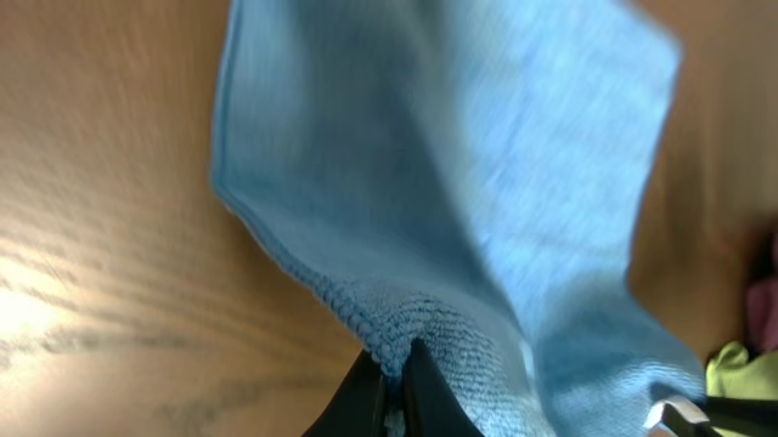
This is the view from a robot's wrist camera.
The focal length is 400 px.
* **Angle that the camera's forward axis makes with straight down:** 29°
